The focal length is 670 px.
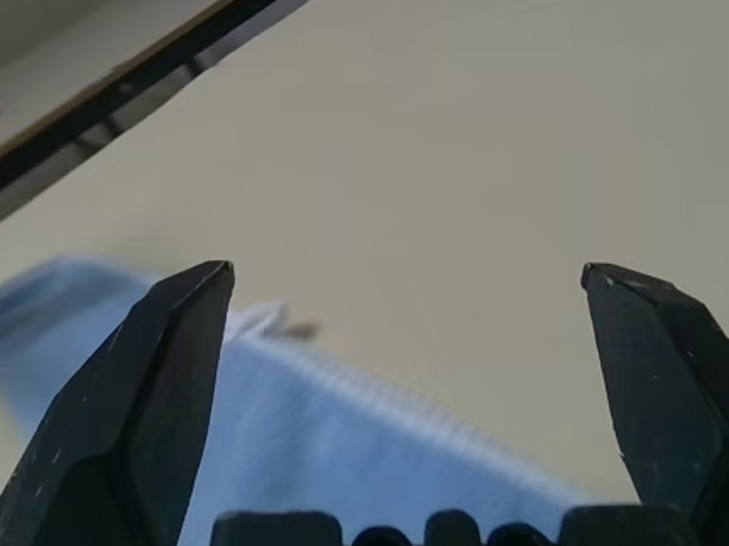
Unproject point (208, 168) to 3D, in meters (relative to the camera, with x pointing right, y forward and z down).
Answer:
(-0.131, 0.554, -0.088)

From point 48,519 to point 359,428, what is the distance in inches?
7.56

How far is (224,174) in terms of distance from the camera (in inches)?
20.81

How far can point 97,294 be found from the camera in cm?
43.3

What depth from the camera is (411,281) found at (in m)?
0.322

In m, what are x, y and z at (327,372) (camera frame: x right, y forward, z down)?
(-0.016, 0.289, 0.042)

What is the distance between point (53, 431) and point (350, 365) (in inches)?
8.41

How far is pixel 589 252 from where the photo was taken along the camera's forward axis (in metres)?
0.288

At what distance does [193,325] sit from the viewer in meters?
0.106

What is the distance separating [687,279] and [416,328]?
10.8 cm

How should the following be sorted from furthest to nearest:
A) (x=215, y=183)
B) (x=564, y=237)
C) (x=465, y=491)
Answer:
1. (x=215, y=183)
2. (x=564, y=237)
3. (x=465, y=491)

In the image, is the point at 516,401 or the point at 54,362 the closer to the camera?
the point at 516,401

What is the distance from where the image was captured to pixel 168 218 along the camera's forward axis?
0.504m

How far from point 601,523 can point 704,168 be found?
0.906ft

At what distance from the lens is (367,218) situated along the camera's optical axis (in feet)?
1.261

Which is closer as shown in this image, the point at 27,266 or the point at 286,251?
the point at 286,251

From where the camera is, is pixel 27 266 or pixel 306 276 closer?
pixel 306 276

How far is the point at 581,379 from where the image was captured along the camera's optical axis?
0.786ft

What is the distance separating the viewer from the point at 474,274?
0.307 m

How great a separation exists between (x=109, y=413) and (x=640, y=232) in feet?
0.831

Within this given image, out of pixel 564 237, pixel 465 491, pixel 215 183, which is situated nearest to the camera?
pixel 465 491

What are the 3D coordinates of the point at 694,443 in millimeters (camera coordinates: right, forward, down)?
(42, 88, 22)

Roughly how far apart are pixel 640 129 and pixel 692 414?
0.953 feet
